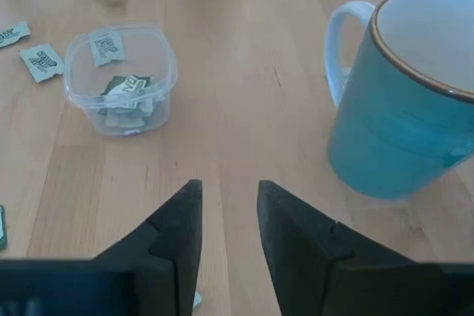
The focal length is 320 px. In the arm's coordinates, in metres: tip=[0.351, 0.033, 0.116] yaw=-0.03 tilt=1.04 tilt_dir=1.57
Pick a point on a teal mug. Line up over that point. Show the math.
Teal mug: pixel (425, 89)
Going straight down, the gripper lands at: (225, 297)
Offset right in the picture: about 0.096 m
Offset up in the picture: about 0.063 m
Picture right, in the arm's axes = (cos(yaw), sin(yaw)) = (cos(-0.03), sin(-0.03)) = (1.000, -0.030)
Picture up, in the arm's axes = (-sin(yaw), cos(yaw)) = (0.030, 1.000)
Move = offset right * picture right + offset up * picture up = 0.096 * (1.000, -0.030) + 0.063 * (0.030, 1.000) = (0.098, 0.060) m
Goal = tip + move = (0.351, 0.033) + (0.098, 0.060) = (0.449, 0.093) m
Distance to move = sqrt(0.098^2 + 0.060^2) = 0.115 m
Lined up to begin with (within 0.02 m)? 0.115 >= 0.02, so no
